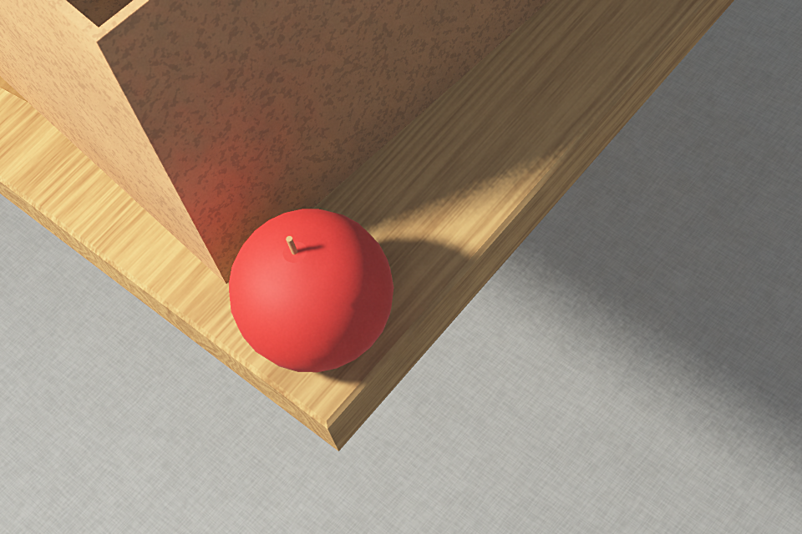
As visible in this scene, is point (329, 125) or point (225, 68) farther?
point (329, 125)

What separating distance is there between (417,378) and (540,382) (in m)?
0.119

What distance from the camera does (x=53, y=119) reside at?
2.160 ft

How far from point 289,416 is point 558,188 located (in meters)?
0.722

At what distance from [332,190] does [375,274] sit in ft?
0.303

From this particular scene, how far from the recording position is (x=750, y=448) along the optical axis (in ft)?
3.991

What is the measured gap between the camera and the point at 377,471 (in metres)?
1.260

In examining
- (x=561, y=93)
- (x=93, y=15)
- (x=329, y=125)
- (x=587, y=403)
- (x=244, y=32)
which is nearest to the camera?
(x=244, y=32)

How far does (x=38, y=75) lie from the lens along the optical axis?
1.975ft

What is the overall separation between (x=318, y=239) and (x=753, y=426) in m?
0.788

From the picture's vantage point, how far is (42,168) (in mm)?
658

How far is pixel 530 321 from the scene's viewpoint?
51.76 inches

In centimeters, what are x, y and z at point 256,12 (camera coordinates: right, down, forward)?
(-5.5, -9.7, 51.3)

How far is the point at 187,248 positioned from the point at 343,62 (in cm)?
11.7

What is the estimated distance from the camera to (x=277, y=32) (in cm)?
53.0

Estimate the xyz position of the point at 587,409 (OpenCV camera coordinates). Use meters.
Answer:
(0.174, 0.133, 1.260)

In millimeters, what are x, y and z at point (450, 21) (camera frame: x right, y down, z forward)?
(22, -111, 611)

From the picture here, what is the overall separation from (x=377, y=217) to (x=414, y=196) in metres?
0.020

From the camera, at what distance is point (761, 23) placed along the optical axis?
57.20 inches

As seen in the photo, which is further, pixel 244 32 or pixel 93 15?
pixel 93 15

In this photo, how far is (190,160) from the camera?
0.538 metres

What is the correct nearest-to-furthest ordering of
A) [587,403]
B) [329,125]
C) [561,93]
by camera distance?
[329,125] → [561,93] → [587,403]

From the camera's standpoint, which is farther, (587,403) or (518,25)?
(587,403)
